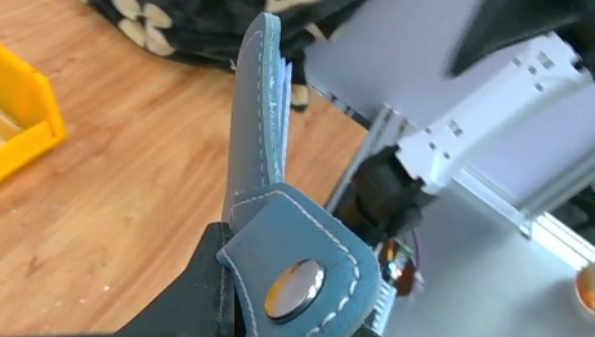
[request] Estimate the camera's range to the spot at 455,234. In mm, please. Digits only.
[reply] 835
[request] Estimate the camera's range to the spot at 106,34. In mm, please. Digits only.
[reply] 742
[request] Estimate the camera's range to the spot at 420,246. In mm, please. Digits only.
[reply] 780
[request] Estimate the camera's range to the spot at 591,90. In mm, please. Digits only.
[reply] 805
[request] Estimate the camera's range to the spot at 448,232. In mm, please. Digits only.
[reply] 831
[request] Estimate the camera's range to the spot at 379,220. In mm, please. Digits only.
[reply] 627
